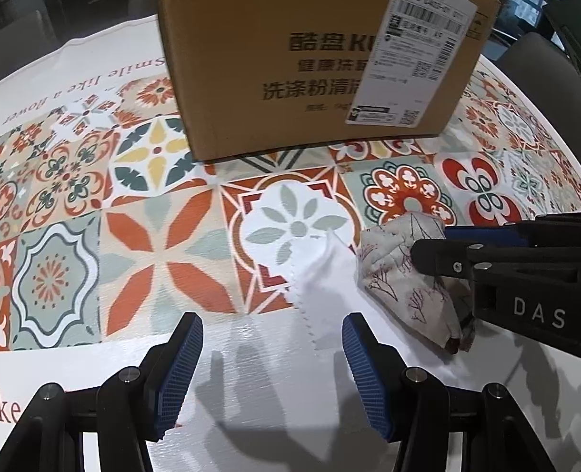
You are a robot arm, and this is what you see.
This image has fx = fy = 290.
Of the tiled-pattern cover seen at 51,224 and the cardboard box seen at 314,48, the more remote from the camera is the tiled-pattern cover.
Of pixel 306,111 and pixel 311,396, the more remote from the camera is pixel 306,111.
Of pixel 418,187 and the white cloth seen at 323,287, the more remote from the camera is pixel 418,187.
